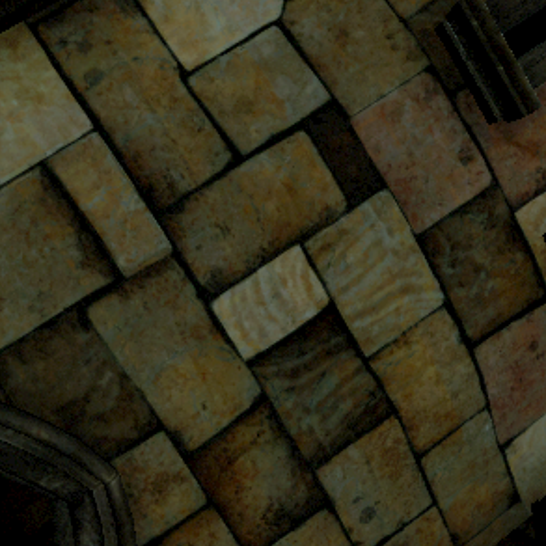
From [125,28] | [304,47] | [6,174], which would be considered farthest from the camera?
[304,47]

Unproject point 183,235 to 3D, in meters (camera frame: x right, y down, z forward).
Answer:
(-0.36, -0.14, 2.35)

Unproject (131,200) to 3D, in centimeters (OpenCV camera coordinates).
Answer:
(-56, -28, 231)

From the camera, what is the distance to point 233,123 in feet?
8.19

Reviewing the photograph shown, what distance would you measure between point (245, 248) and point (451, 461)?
1.42 meters

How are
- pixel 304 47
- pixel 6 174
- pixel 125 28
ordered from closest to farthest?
pixel 6 174
pixel 125 28
pixel 304 47

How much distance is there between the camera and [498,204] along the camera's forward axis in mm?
2852

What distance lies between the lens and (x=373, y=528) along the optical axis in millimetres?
2749

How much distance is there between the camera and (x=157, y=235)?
90.9 inches

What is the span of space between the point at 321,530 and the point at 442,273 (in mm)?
1222

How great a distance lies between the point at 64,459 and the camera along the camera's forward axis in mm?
2059

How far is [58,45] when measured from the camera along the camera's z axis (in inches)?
93.8

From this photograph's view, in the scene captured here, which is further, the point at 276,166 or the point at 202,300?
the point at 276,166

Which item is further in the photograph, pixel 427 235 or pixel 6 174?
pixel 427 235

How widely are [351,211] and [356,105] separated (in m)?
0.43

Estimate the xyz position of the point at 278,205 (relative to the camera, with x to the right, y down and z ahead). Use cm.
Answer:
(0, -25, 250)

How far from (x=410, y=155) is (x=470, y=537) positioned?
1.87 metres

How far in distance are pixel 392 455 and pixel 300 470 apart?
0.45m

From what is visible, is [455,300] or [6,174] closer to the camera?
[6,174]

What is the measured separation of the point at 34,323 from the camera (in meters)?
2.10

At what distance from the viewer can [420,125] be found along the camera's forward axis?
108 inches

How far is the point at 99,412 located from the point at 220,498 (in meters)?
0.62

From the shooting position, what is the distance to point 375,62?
8.94 ft
